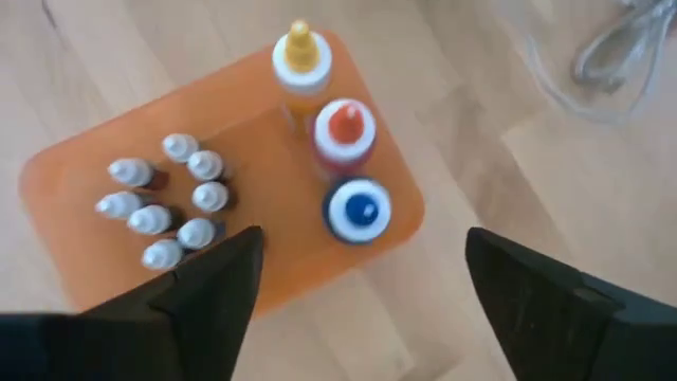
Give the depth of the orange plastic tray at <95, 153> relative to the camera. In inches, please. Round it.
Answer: 9
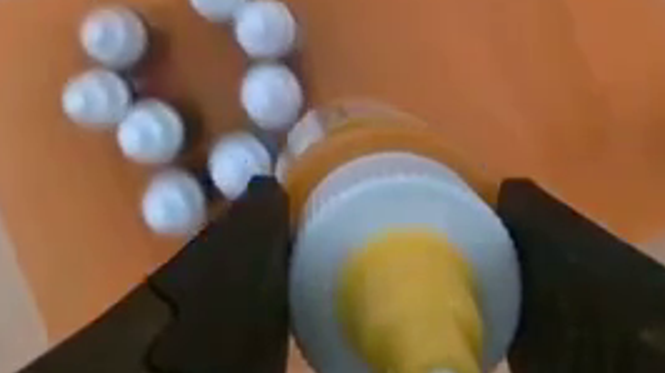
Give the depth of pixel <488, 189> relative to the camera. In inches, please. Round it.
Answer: 4
